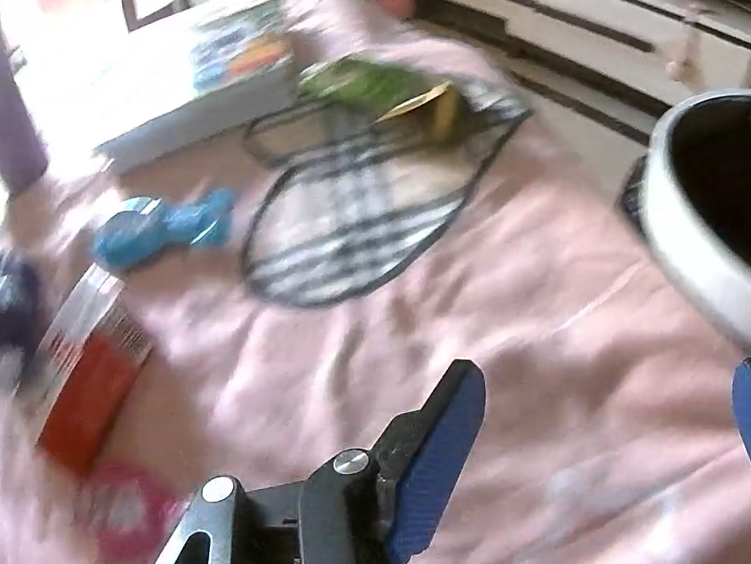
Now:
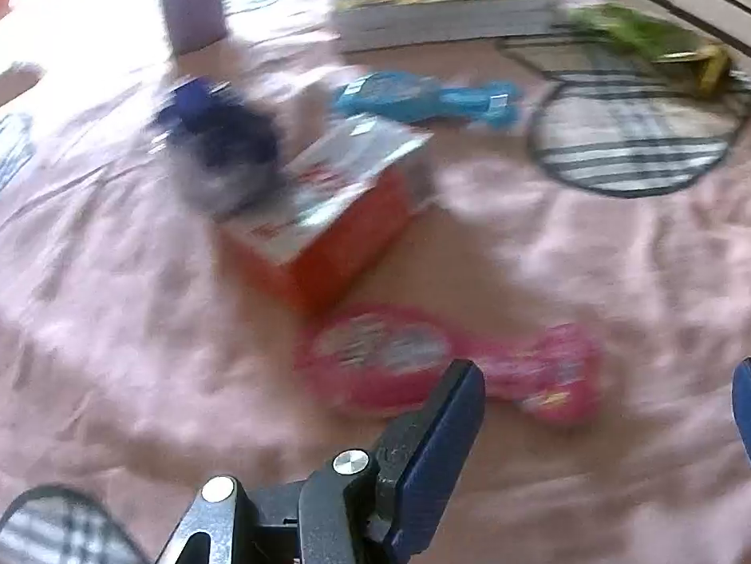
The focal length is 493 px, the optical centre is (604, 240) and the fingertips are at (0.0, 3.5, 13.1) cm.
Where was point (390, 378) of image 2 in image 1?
[117, 536]
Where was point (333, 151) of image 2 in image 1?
[68, 317]
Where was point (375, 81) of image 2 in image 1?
[117, 217]
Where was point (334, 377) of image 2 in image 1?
[91, 532]
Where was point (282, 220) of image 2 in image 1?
[39, 395]
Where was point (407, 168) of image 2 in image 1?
[112, 326]
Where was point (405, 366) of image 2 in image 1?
[123, 525]
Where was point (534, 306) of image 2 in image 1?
[221, 456]
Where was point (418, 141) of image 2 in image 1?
[113, 299]
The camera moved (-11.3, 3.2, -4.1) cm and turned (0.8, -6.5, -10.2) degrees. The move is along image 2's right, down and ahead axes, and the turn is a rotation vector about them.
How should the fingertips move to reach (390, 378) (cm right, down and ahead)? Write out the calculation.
Same point in image 1: (117, 536)
Lens distortion: too large to triangulate
Depth by eye: about 14.1 cm
Right of the camera: about -6.7 cm
Down from the camera: about 4.4 cm
From the fingertips = (right, down, depth) - fingertips = (-6.7, 4.4, 14.1) - (0.0, 3.5, 13.1) = (-6.7, 0.9, 1.0) cm
Between the fingers? no
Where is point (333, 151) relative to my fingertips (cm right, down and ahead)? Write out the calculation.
Same point in image 1: (68, 317)
Lens distortion: too large to triangulate
Depth by eye: about 18.0 cm
Right of the camera: about -11.2 cm
Down from the camera: about -3.7 cm
From the fingertips = (right, down, depth) - fingertips = (-11.2, -3.7, 18.0) - (0.0, 3.5, 13.1) = (-11.2, -7.2, 4.9) cm
Between the fingers? no
